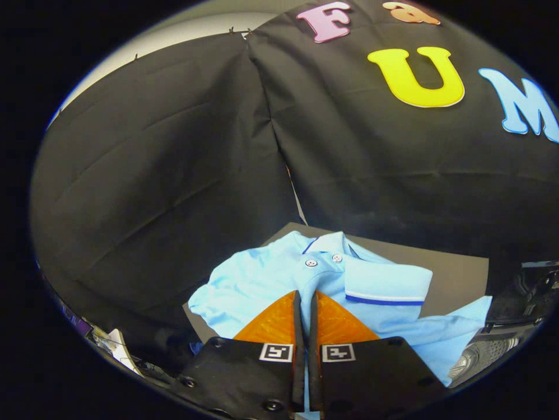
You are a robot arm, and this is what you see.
is the spot at pixel 443,108 behind the table located at 456,274 depth-wise
Return a boolean. -> true
closest to cam between the spot at pixel 438,169 and the spot at pixel 300,198? -> spot at pixel 438,169
Does the camera see the spot at pixel 187,323 from a shorter distance than the spot at pixel 414,185? Return a boolean. -> false
Next, the distance between the spot at pixel 443,108 and the table located at 456,274. Report lengths in cm. Roughly is fine. -> 58
Along the viewing direction, how far away is the spot at pixel 244,192? Report lengths in cm. Roughly is fine. -> 71
How far into the scene is the spot at pixel 319,164, counting from the camera? Report lengths in cm. Roughly is fine. -> 74
Next, the distance between the spot at pixel 319,164 and the spot at pixel 187,323. Report lengths in cm. Roughly is fine. -> 99
What is the true 3D distance from the spot at pixel 438,169 to the spot at pixel 414,185? Report lengths in cm. Roughly is fine. -> 12
